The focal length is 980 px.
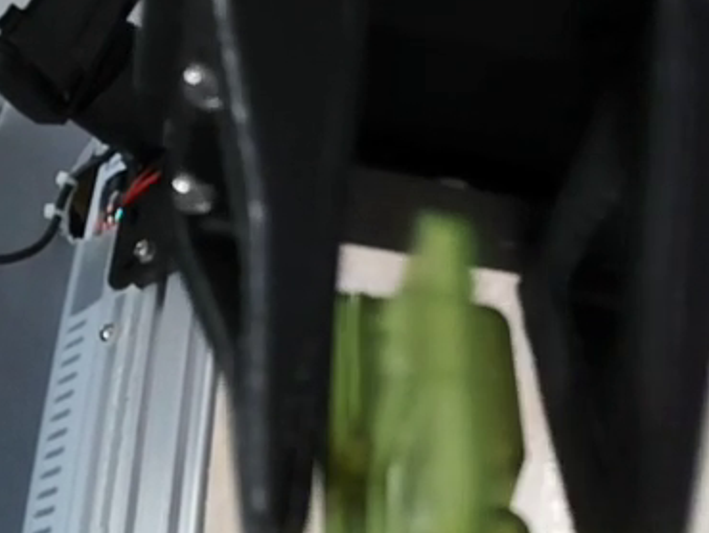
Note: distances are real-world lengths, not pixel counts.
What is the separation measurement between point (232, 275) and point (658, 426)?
0.210 ft

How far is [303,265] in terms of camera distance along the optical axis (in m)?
0.102

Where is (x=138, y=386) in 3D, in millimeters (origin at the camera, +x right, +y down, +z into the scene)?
(-105, 58, 468)

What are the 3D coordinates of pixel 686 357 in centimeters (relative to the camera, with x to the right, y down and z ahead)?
(3.8, 1.0, 10.7)

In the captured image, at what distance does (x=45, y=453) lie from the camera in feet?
1.620

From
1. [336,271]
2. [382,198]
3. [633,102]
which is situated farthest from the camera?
[382,198]

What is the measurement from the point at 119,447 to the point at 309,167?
382 millimetres

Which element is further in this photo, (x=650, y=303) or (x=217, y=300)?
(x=217, y=300)

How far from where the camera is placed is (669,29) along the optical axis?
122 mm

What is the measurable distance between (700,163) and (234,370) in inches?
2.46

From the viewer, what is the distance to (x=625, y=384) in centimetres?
11.2

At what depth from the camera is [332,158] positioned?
0.349 ft

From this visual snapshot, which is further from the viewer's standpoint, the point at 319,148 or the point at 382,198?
the point at 382,198

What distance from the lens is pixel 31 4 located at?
0.443m

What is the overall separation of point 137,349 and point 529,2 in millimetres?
386

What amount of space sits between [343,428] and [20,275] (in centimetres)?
54.5

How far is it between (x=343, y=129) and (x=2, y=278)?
0.569 m

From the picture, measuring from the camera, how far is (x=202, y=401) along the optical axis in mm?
432

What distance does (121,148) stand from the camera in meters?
0.543

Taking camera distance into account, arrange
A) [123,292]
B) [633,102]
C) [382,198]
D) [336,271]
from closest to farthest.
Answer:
[336,271] < [633,102] < [382,198] < [123,292]

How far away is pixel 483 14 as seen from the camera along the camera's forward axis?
0.436ft

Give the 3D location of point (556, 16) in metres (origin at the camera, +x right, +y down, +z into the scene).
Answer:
(0.028, -0.035, 0.132)

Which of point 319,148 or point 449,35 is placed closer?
point 319,148
